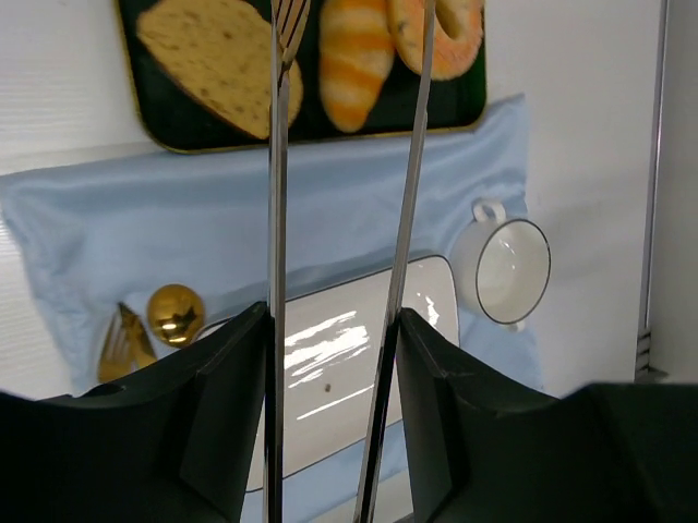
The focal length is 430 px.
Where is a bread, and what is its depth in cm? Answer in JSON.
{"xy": [357, 49], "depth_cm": 32.8}
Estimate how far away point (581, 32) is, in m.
0.496
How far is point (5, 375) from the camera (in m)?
0.286
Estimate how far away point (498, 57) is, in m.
0.441
